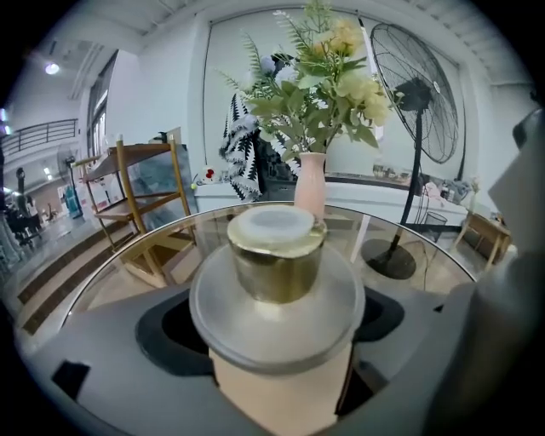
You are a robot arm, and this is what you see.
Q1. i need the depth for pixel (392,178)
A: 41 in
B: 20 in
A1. A

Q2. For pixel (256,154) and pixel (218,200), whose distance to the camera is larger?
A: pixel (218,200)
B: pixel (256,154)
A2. A

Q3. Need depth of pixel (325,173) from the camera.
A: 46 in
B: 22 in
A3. A

